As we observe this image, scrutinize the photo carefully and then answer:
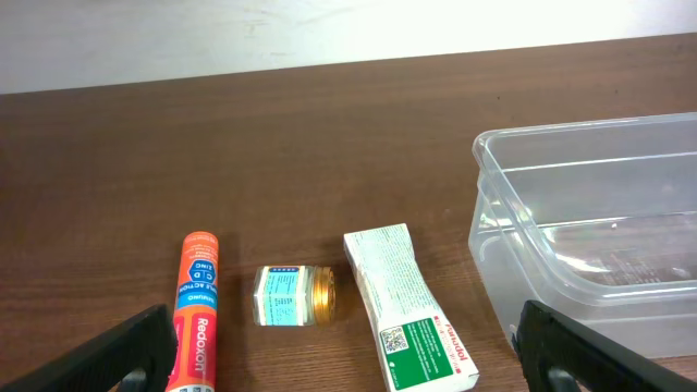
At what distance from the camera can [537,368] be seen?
0.086 metres

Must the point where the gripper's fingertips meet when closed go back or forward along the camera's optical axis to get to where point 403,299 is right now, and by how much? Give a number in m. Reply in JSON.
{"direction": "forward", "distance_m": 0.134}

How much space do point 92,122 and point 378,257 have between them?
467mm

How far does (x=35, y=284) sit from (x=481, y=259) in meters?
0.366

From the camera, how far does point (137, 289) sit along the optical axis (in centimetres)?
28.2

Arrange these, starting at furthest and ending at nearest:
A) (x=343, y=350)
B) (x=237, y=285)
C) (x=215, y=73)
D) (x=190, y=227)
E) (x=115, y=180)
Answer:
(x=215, y=73)
(x=115, y=180)
(x=190, y=227)
(x=237, y=285)
(x=343, y=350)

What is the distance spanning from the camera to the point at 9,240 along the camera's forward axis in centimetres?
32.8

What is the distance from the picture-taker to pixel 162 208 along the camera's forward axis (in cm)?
35.0

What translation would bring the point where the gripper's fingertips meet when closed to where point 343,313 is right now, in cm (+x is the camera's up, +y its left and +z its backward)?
(-5.1, 0.4, -16.4)

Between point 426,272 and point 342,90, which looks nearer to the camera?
point 426,272

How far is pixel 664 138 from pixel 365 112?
1.006 ft

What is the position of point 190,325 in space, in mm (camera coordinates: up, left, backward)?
(-81, 102, -224)

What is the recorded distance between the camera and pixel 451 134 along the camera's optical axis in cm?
42.3

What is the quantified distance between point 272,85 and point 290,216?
29.0cm

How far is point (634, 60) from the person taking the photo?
21.81 inches

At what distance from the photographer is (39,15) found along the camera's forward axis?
0.514 meters

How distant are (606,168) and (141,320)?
1.123 feet

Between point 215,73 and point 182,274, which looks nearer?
point 182,274

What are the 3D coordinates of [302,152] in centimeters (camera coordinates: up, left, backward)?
(5.1, 5.5, -40.9)

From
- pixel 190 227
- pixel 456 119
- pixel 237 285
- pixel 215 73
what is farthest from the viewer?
pixel 215 73

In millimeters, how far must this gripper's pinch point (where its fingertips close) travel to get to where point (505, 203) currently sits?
152

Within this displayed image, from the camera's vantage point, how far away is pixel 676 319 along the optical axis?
0.622ft

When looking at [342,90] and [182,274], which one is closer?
[182,274]

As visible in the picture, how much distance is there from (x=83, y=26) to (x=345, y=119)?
1.417ft

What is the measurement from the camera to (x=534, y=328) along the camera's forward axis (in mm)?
87

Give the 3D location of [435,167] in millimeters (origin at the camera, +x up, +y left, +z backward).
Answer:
(32, -91, -379)

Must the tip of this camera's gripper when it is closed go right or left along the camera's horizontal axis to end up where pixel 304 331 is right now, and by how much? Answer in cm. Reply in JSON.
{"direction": "left", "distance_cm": 3.2}
